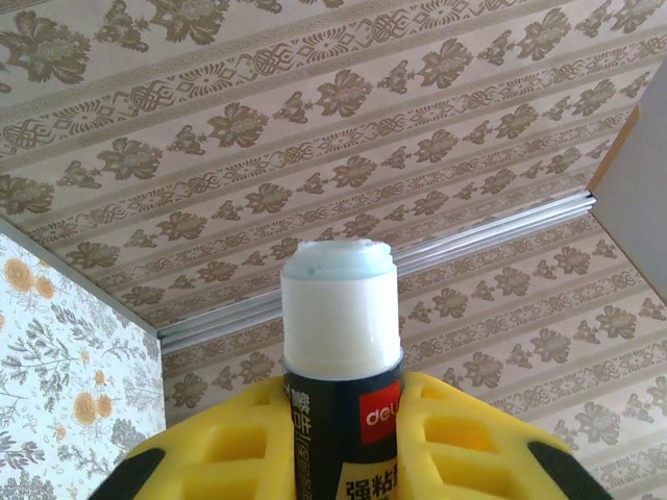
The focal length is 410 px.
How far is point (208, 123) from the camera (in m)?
0.482
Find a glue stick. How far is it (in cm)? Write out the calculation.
Pixel: (341, 302)
Edge pixels: (285, 372), (399, 368)
Size in the image = sqrt((399 - 285)^2 + (372 - 368)^2) = 114 px
Physical size ≈ 2.2 cm
Depth = focal length * physical size / size in the image = 410 * 2.2 / 114 = 7.9 cm
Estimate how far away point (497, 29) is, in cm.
49.1
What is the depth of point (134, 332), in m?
0.689
